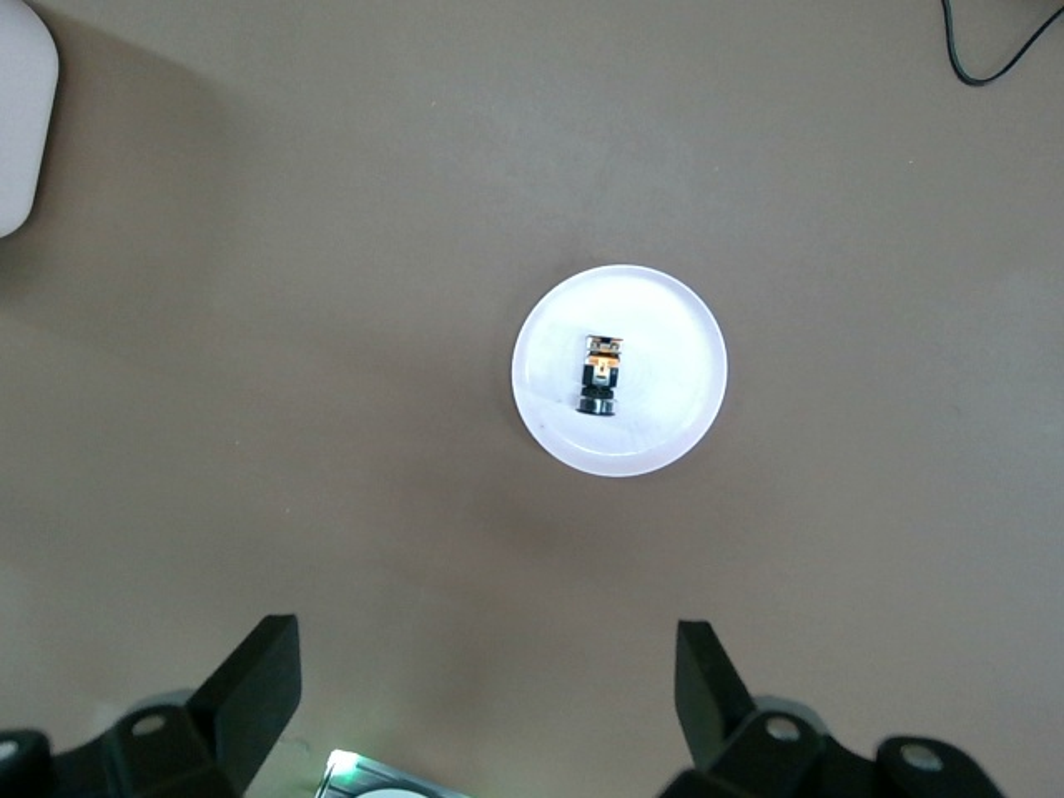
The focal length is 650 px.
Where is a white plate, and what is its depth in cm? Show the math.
Pixel: (674, 358)
Edge pixels: (512, 370), (725, 370)
Span in the image = 725 - 512 = 213 px
Physical span ~ 18.6 cm
Depth = focal length * physical span / span in the image = 650 * 18.6 / 213 = 56.8 cm
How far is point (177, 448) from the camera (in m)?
0.60
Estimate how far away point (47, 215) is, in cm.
56.0
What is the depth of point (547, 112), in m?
0.53
